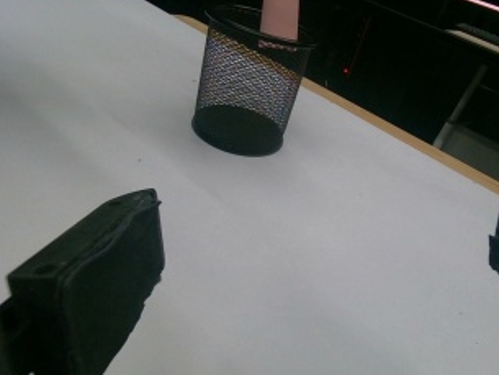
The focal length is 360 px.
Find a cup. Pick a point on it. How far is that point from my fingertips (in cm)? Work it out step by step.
Where the fingertips would meet: at (325, 199), depth ≈ 11.2 cm
Cup: at (252, 66), depth ≈ 25.6 cm
Ahead = object depth - fingertip depth = 25.6 - 11.2 = 14.4 cm
Right of the fingertips ≈ -4.1 cm
Down from the fingertips ≈ -8.7 cm
Total distance = √(ahead² + right² + down²) = √(14.4² + (-4.1)² + (-8.7)²) = 17.3 cm
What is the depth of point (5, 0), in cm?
41.2
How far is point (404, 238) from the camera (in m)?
0.27
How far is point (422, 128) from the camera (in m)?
1.72
